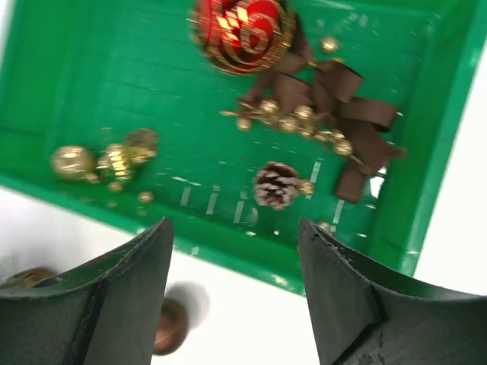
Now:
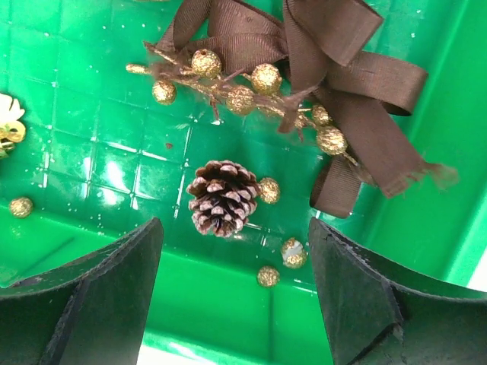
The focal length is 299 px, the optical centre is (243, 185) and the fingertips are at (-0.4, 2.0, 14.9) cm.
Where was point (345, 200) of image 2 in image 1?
[355, 189]
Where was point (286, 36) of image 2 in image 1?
[315, 92]
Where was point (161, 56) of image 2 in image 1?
[244, 105]
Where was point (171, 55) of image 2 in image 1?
[250, 103]
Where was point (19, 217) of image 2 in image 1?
[144, 203]
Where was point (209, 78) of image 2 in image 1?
[271, 115]
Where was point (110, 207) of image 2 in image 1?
[201, 199]
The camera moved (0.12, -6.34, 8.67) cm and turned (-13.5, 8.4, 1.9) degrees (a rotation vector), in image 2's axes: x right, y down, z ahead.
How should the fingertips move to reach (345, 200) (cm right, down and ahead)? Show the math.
Match in image 1: (355, 189)
Lens distortion: small
Corrected for the turn = (355, 189) rotated by (13.5, -8.4, -1.9) degrees = (308, 116)
Disparity in y = 116 - 200 = -84 px
Pixels from centre = 116 - 185 = -69 px
Depth = (focal length * move down - pixels from centre * move ahead) / disparity = (299 * (-6.34) - (-69) * 8.67) / (-84) = (-1895.66 - (-598.23)) / (-84) = -1297.43 / (-84) = 15.4 cm
Right of the camera = (x - centre x) * depth / focal length = (345 - 243) * 15.4 / 299 = 5.3 cm
Down from the camera = (y - centre y) * depth / focal length = (200 - 185) * 15.4 / 299 = 0.8 cm
Offset = (right, down, depth) - fingertips = (5.3, 0.8, 15.4) - (-0.4, 2.0, 14.9) = (5.7, -1.2, 0.5) cm
Between the fingers? no
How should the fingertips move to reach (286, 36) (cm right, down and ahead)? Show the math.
Match in image 1: (315, 92)
Lens distortion: small
Corrected for the turn = (315, 92) rotated by (13.5, -8.4, -1.9) degrees = (270, 9)
Disparity in y = 9 - 36 = -27 px
Pixels from centre = 9 - 185 = -176 px
Depth = (focal length * move down - pixels from centre * move ahead) / disparity = (299 * (-6.34) - (-176) * 8.67) / (-27) = (-1895.66 - (-1525.92)) / (-27) = -369.74 / (-27) = 13.7 cm
Right of the camera = (x - centre x) * depth / focal length = (286 - 243) * 13.7 / 299 = 2.0 cm
Down from the camera = (y - centre y) * depth / focal length = (36 - 185) * 13.7 / 299 = -6.8 cm
Offset = (right, down, depth) - fingertips = (2.0, -6.8, 13.7) - (-0.4, 2.0, 14.9) = (2.4, -8.8, -1.2) cm
Between the fingers? no
